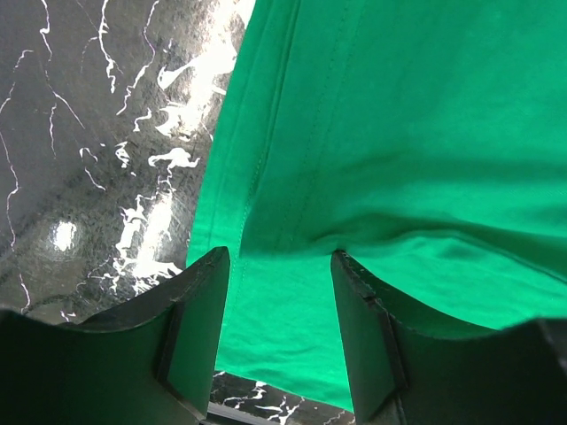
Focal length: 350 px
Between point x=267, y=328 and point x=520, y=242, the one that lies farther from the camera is point x=267, y=328.
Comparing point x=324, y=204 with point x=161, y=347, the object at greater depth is point x=324, y=204.
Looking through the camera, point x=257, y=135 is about 14 cm away.
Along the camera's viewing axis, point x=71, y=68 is 13 cm out.
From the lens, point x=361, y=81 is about 12 cm away.
